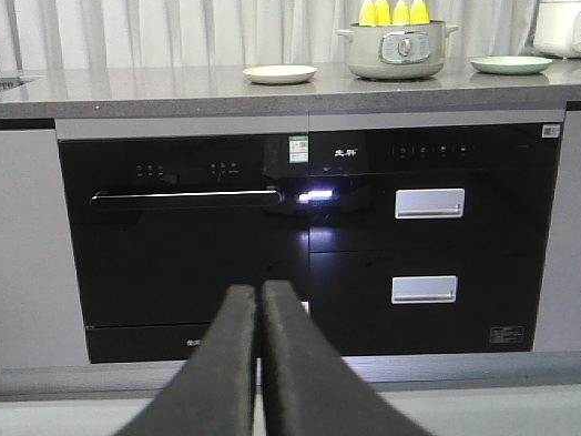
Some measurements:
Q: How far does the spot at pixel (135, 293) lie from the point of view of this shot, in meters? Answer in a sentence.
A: Along the camera's viewing axis, the spot at pixel (135, 293) is 1.40 meters out.
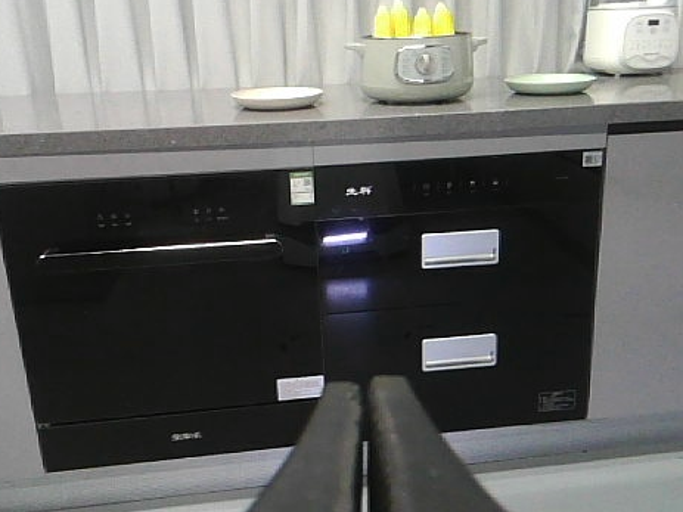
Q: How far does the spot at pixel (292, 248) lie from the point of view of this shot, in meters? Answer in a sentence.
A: Along the camera's viewing axis, the spot at pixel (292, 248) is 1.46 meters out.
